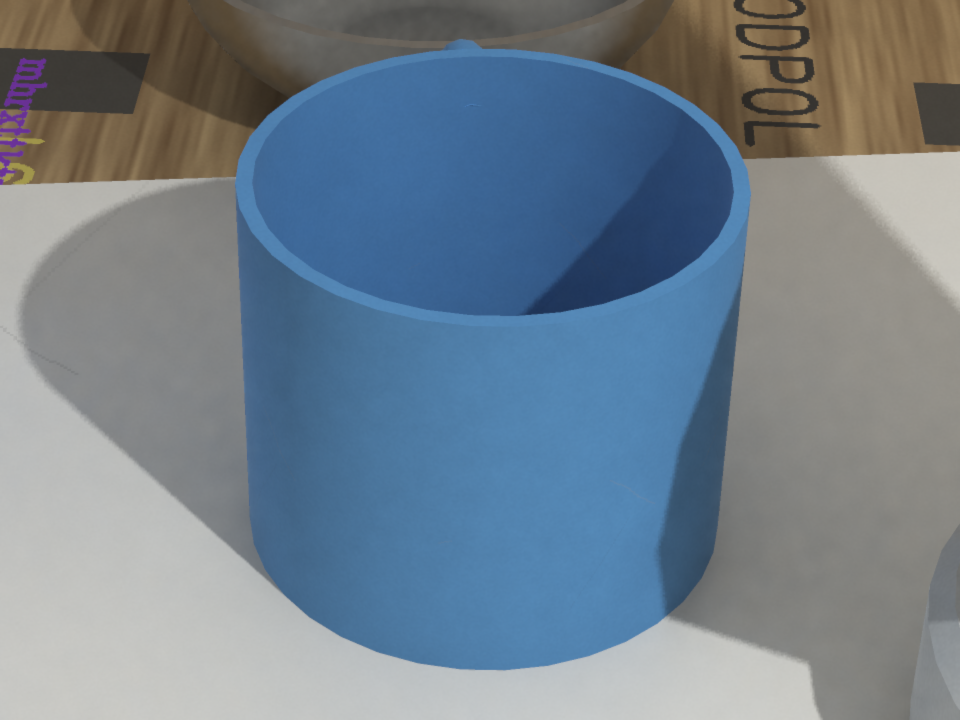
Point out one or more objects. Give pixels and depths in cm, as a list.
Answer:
- mug (484, 422): 42.4 cm

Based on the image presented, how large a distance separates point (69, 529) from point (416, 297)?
84 mm

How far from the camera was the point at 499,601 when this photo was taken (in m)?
0.448

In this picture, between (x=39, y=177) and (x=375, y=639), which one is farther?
(x=39, y=177)

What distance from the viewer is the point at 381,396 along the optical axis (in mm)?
426

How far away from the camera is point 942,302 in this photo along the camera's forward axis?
554 millimetres

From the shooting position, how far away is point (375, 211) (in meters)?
0.497

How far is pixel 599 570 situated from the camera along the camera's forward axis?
45.0 cm

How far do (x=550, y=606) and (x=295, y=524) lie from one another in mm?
49

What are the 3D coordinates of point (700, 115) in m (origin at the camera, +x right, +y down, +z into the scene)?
(0.041, -0.045, 0.467)

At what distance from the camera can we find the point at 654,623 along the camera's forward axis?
0.468 metres

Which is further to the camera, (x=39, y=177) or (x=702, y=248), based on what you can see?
(x=39, y=177)

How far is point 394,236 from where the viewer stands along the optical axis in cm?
50.3

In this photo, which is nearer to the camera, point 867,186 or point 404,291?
point 404,291

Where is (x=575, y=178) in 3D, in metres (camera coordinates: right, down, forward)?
(0.019, -0.036, 0.495)

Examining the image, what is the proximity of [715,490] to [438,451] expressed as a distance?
2.65 inches

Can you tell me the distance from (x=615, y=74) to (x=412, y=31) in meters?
0.168

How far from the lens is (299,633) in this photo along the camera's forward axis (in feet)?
1.525
